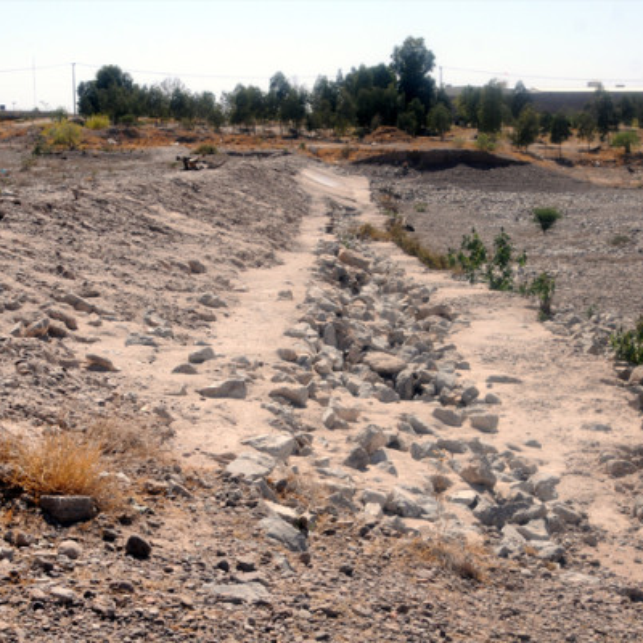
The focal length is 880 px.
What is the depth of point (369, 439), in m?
7.531
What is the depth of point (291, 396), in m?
8.406
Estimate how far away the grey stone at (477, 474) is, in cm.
740.2
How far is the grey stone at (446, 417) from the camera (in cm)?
928.1
